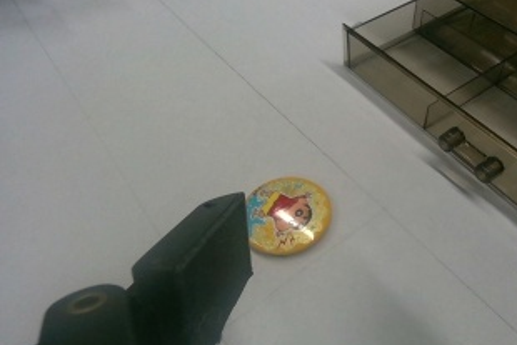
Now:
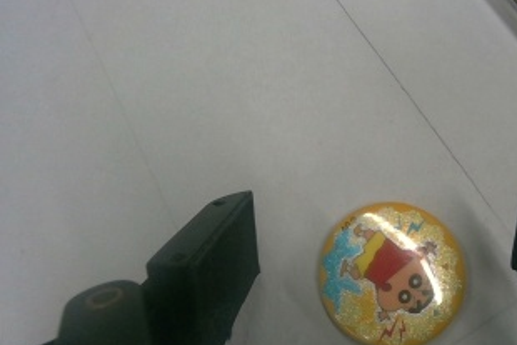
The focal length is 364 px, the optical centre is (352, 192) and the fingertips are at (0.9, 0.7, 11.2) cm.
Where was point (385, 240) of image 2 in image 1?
[279, 195]
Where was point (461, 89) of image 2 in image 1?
[325, 118]
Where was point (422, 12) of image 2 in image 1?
[300, 83]
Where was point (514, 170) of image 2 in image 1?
[361, 154]
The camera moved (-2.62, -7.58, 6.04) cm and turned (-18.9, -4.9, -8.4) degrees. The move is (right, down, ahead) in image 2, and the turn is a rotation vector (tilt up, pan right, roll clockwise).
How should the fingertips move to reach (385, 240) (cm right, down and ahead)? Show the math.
Same point in image 1: (279, 195)
Lens distortion: small
Corrected for the turn = (279, 195) rotated by (18.9, 4.9, 8.4) degrees = (317, 63)
Parallax in y = 63 - 240 = -177 px
Pixels from centre = 63 - 192 = -129 px
Depth = (focal length * move down - pixels from centre * move ahead) / parallax = (364 * (-7.58) - (-129) * 6.04) / (-177) = (-2759.12 - (-779.16)) / (-177) = -1979.96 / (-177) = 11.2 cm
Right of the camera = (x - centre x) * depth / focal length = (385 - 352) * 11.2 / 364 = 1.0 cm
Down from the camera = (y - centre y) * depth / focal length = (240 - 192) * 11.2 / 364 = 1.5 cm
Offset = (right, down, depth) - fingertips = (1.0, 1.5, 11.2) - (0.9, 0.7, 11.2) = (0.1, 0.8, 0.0) cm
Between the fingers? yes
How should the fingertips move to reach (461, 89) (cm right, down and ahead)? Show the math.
Same point in image 1: (325, 118)
Lens distortion: small
Corrected for the turn = (325, 118) rotated by (18.9, 4.9, 8.4) degrees = (377, -22)
Parallax in y = -22 - 89 = -111 px
Pixels from centre = -22 - 192 = -214 px
Depth = (focal length * move down - pixels from centre * move ahead) / parallax = (364 * (-7.58) - (-214) * 6.04) / (-111) = (-2759.12 - (-1292.56)) / (-111) = -1466.56 / (-111) = 13.2 cm
Right of the camera = (x - centre x) * depth / focal length = (461 - 352) * 13.2 / 364 = 4.0 cm
Down from the camera = (y - centre y) * depth / focal length = (89 - 192) * 13.2 / 364 = -3.7 cm
Offset = (right, down, depth) - fingertips = (4.0, -3.7, 13.2) - (0.9, 0.7, 11.2) = (3.1, -4.4, 2.0) cm
Between the fingers? no
